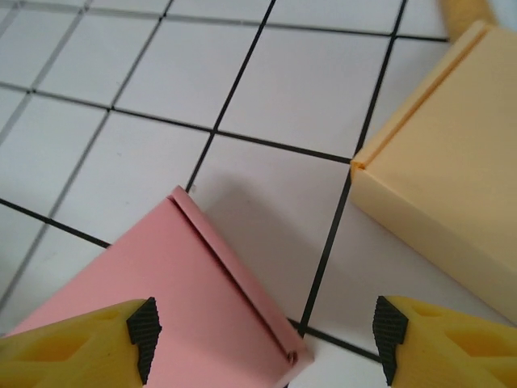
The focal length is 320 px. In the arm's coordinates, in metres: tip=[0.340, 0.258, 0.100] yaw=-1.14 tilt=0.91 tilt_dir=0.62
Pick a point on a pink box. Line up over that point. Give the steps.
Pink box: at (162, 299)
Going straight down, the gripper lands at: (293, 323)
Gap right in the image ≈ -0.061 m
Gap up in the image ≈ 0.011 m
Image right, in the arm's axes = (cos(yaw), sin(yaw)) = (cos(-1.14), sin(-1.14)) = (0.418, -0.909)
Image up, in the arm's axes = (-sin(yaw), cos(yaw)) = (0.909, 0.418)
Move = gap right · image right + gap up · image up = -0.061 · (0.418, -0.909) + 0.011 · (0.909, 0.418) = (-0.015, 0.060) m
New position = tip + move = (0.340, 0.258) + (-0.015, 0.060) = (0.325, 0.318) m
Distance to move = √((-0.015)² + 0.060²) = 0.062 m
Already lined up (within 0.02 m)? 0.062 ≥ 0.02, so no
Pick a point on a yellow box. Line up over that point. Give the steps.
Yellow box: at (452, 162)
Going straight down, the gripper lands at: (293, 323)
Gap right in the image ≈ 0.075 m
Gap up in the image ≈ 0.062 m
Image right, in the arm's axes = (cos(yaw), sin(yaw)) = (cos(-1.14), sin(-1.14)) = (0.418, -0.909)
Image up, in the arm's axes = (-sin(yaw), cos(yaw)) = (0.909, 0.418)
Move = gap right · image right + gap up · image up = 0.075 · (0.418, -0.909) + 0.062 · (0.909, 0.418) = (0.088, -0.042) m
New position = tip + move = (0.340, 0.258) + (0.088, -0.042) = (0.428, 0.216) m
Distance to move = √(0.088² + (-0.042)²) = 0.098 m
Already lined up (within 0.02 m)? 0.098 ≥ 0.02, so no
